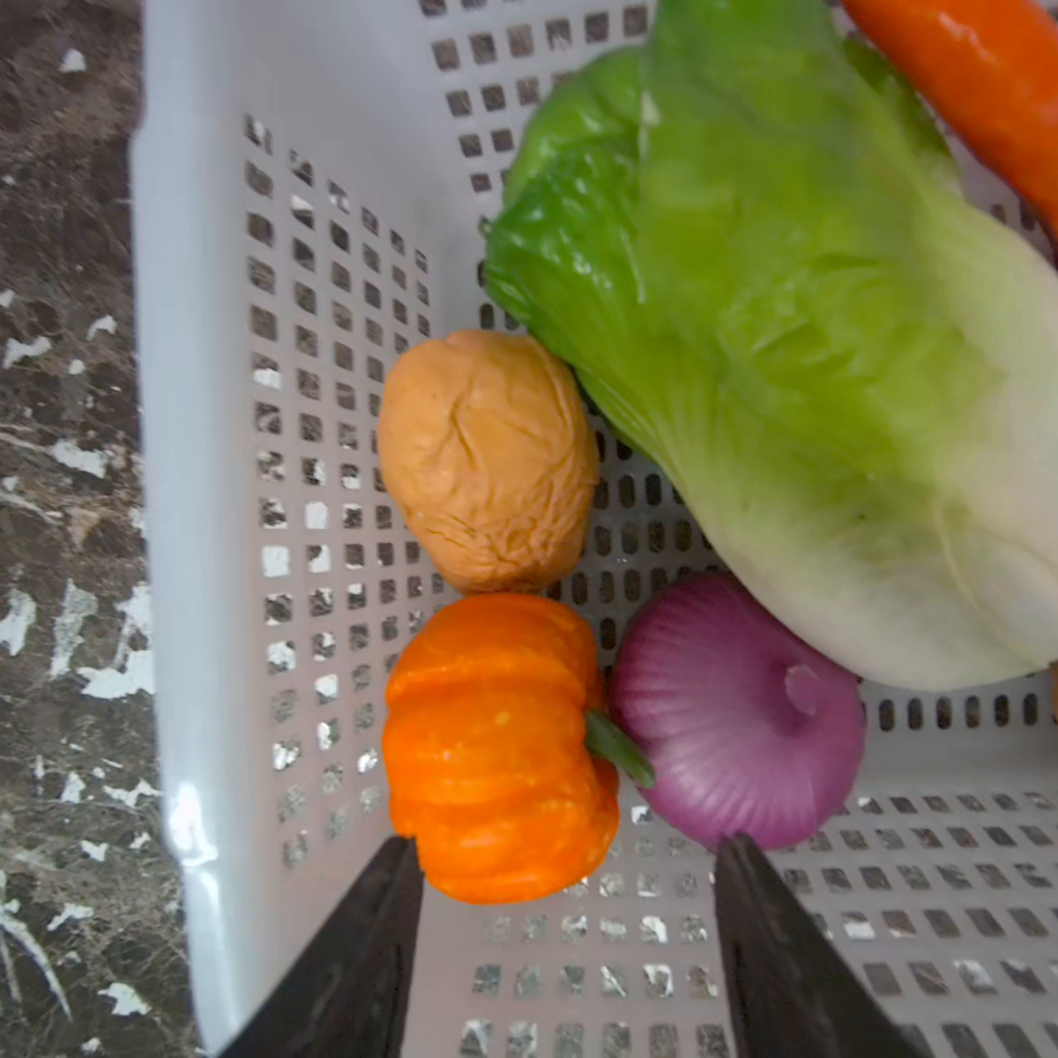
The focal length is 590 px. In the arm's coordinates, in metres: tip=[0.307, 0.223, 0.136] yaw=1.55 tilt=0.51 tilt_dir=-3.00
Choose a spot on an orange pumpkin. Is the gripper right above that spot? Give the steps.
Orange pumpkin: at (506, 809)
Where the gripper would land: (574, 765)
Gap right in the image ~ -0.015 m
Gap up in the image ~ -0.007 m
Image right, in the arm's axes = (cos(yaw), sin(yaw)) = (cos(1.55), sin(1.55)) = (0.021, 1.000)
Image up, in the arm's axes = (-sin(yaw), cos(yaw)) = (-1.000, 0.021)
Move = gap right * image right + gap up * image up = -0.015 * (0.021, 1.000) + (-0.007) * (-1.000, 0.021) = (0.007, -0.015) m
New position = tip + move = (0.307, 0.223) + (0.007, -0.015) = (0.314, 0.208) m
Distance to move = sqrt(0.007**2 + (-0.015)**2) = 0.017 m
Lined up (within 0.02 m)? 0.017 < 0.02, so yes
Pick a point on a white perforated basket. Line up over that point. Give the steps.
White perforated basket: at (1046, 916)
Where the gripper would land: (574, 765)
Gap right in the image ~ 0.122 m
Gap up in the image ~ -0.043 m
Image right, in the arm's axes = (cos(yaw), sin(yaw)) = (cos(1.55), sin(1.55)) = (0.021, 1.000)
Image up, in the arm's axes = (-sin(yaw), cos(yaw)) = (-1.000, 0.021)
Move = gap right * image right + gap up * image up = 0.122 * (0.021, 1.000) + (-0.043) * (-1.000, 0.021) = (0.046, 0.121) m
New position = tip + move = (0.307, 0.223) + (0.046, 0.121) = (0.353, 0.344) m
Distance to move = sqrt(0.046**2 + 0.121**2) = 0.129 m
Lined up before moving (within 0.02 m)? 0.129 >= 0.02, so no
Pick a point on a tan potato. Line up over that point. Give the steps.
Tan potato: at (488, 453)
Where the gripper would land: (574, 765)
Gap right in the image ~ -0.018 m
Gap up in the image ~ 0.069 m
Image right, in the arm's axes = (cos(yaw), sin(yaw)) = (cos(1.55), sin(1.55)) = (0.021, 1.000)
Image up, in the arm's axes = (-sin(yaw), cos(yaw)) = (-1.000, 0.021)
Move = gap right * image right + gap up * image up = -0.018 * (0.021, 1.000) + 0.069 * (-1.000, 0.021) = (-0.069, -0.017) m
New position = tip + move = (0.307, 0.223) + (-0.069, -0.017) = (0.238, 0.206) m
Distance to move = sqrt((-0.069)**2 + (-0.017)**2) = 0.071 m
Lined up before moving (within 0.02 m)? 0.071 >= 0.02, so no
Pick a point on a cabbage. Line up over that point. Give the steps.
Cabbage: at (864, 380)
Where the gripper would land: (574, 765)
Gap right in the image ~ 0.055 m
Gap up in the image ~ 0.076 m
Image right, in the arm's axes = (cos(yaw), sin(yaw)) = (cos(1.55), sin(1.55)) = (0.021, 1.000)
Image up, in the arm's axes = (-sin(yaw), cos(yaw)) = (-1.000, 0.021)
Move = gap right * image right + gap up * image up = 0.055 * (0.021, 1.000) + 0.076 * (-1.000, 0.021) = (-0.075, 0.057) m
New position = tip + move = (0.307, 0.223) + (-0.075, 0.057) = (0.232, 0.280) m
Distance to move = sqrt((-0.075)**2 + 0.057**2) = 0.094 m
Lined up before moving (within 0.02 m)? 0.094 >= 0.02, so no
